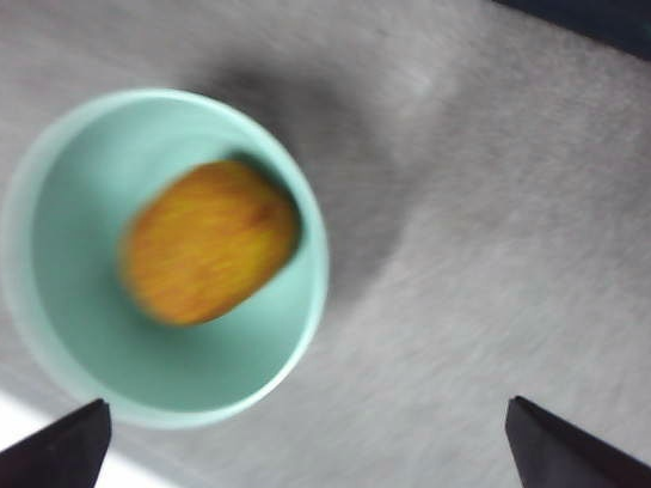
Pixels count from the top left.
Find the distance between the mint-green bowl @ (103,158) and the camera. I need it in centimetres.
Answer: 21.2 centimetres
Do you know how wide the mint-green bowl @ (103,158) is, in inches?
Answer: 4.9 inches
